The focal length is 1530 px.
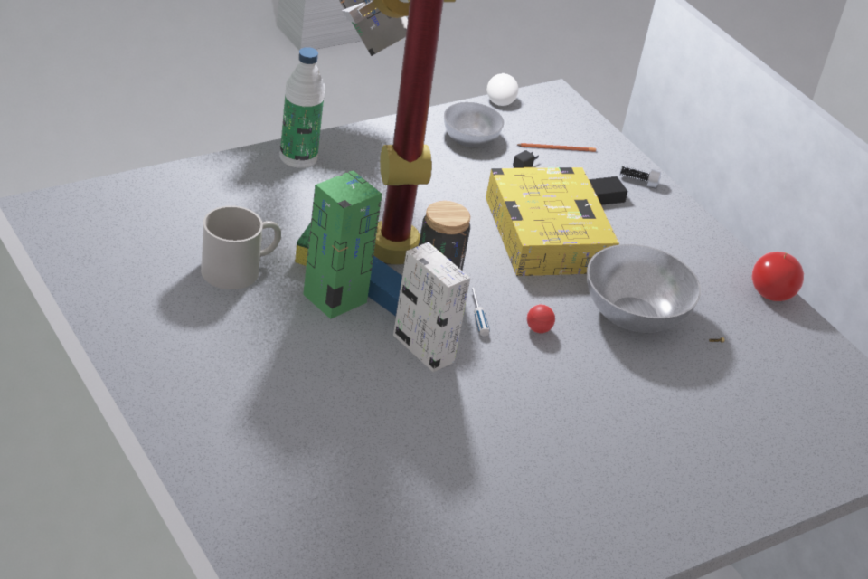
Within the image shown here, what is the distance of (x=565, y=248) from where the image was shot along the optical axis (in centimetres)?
236.4

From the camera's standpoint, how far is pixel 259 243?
2244 mm

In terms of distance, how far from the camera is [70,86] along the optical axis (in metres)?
4.109

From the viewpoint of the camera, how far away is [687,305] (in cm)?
232.5

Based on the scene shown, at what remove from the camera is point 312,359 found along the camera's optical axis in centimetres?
216.9

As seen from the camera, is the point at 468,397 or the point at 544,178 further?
the point at 544,178

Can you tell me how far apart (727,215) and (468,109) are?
0.549m

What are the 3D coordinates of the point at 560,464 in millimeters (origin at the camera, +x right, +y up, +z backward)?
(172, -238, -2075)

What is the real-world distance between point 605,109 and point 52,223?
2362mm

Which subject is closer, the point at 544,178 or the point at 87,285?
the point at 87,285

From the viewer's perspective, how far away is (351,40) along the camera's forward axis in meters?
4.472

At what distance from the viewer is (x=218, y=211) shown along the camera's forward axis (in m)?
2.264

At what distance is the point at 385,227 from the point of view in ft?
7.683

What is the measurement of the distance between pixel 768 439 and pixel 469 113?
836 millimetres

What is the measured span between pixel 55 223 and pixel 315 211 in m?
0.436

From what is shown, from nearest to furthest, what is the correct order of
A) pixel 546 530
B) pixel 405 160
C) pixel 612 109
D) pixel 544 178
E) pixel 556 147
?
pixel 546 530 < pixel 405 160 < pixel 544 178 < pixel 556 147 < pixel 612 109

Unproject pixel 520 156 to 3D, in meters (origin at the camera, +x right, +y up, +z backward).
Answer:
(0.147, 0.225, -2.593)
